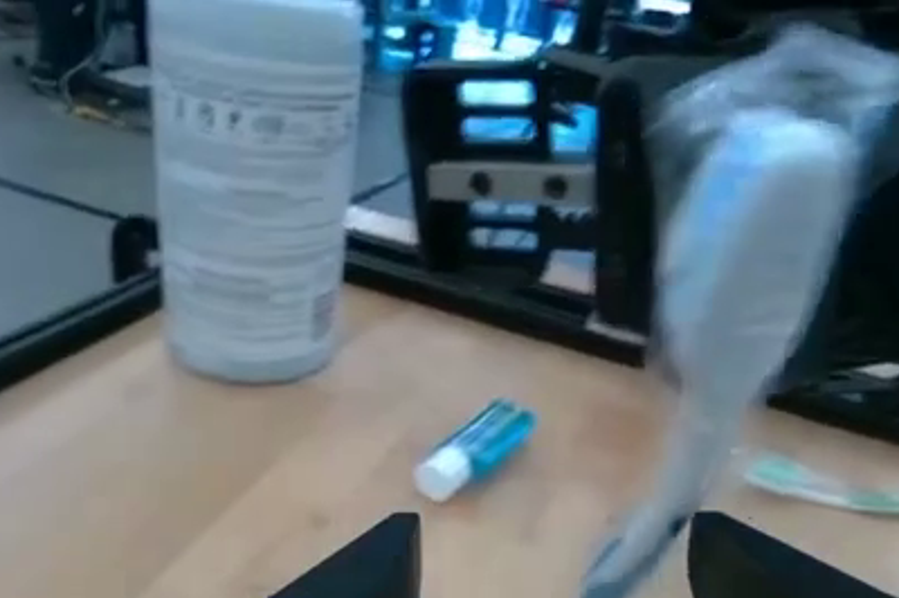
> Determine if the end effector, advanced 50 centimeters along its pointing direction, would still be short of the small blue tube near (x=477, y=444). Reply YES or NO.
NO
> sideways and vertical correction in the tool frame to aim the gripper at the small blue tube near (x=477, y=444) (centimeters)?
left: 1.5 centimeters, down: 9.6 centimeters
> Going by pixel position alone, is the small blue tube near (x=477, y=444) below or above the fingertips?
above
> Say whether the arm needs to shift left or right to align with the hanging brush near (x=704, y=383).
right
